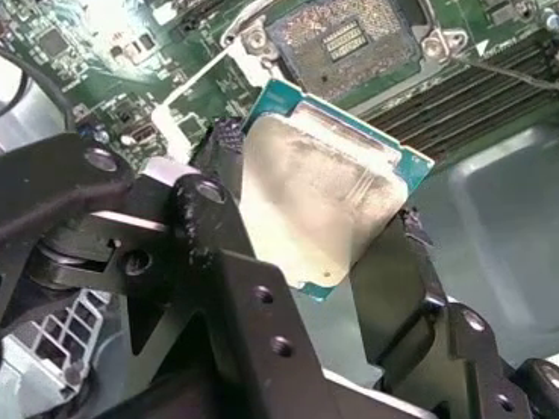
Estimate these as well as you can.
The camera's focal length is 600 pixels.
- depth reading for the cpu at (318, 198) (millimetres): 147
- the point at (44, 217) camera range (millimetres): 86
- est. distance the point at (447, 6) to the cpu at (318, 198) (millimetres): 177
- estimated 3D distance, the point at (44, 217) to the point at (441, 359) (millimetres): 72
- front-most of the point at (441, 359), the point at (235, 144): point at (441, 359)
